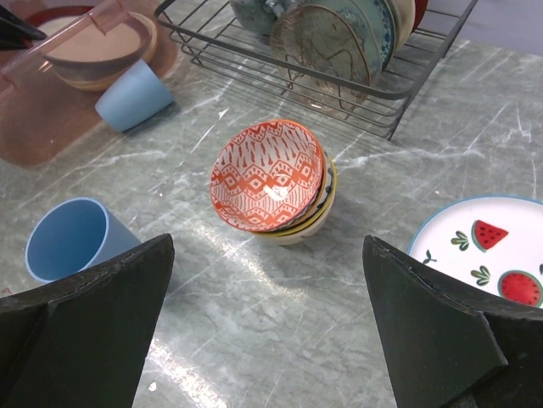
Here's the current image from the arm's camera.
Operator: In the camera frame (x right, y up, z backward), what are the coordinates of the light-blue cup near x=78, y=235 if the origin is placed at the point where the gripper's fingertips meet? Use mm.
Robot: (-212, -18, -212)
